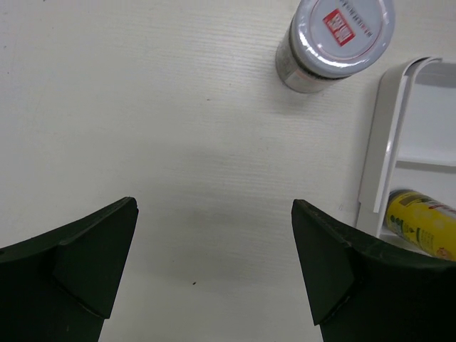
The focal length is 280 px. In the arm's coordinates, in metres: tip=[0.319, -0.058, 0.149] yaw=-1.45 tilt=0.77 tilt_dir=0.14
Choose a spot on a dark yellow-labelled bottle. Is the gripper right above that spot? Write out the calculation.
Dark yellow-labelled bottle: at (422, 220)
Where the gripper would land: (221, 174)
Error right in the picture: about 0.157 m
Error up in the picture: about -0.027 m
Picture right, in the arm's axes = (cos(yaw), sin(yaw)) = (cos(-1.45), sin(-1.45)) = (0.121, -0.993)
Picture up, in the arm's axes = (-sin(yaw), cos(yaw)) = (0.993, 0.121)
Move = error right * picture right + error up * picture up = 0.157 * (0.121, -0.993) + (-0.027) * (0.993, 0.121) = (-0.008, -0.159) m
New position = tip + move = (0.319, -0.058) + (-0.008, -0.159) = (0.311, -0.217) m
Distance to move = sqrt((-0.008)^2 + (-0.159)^2) = 0.159 m
Lined up (within 0.02 m)? 0.159 >= 0.02, so no
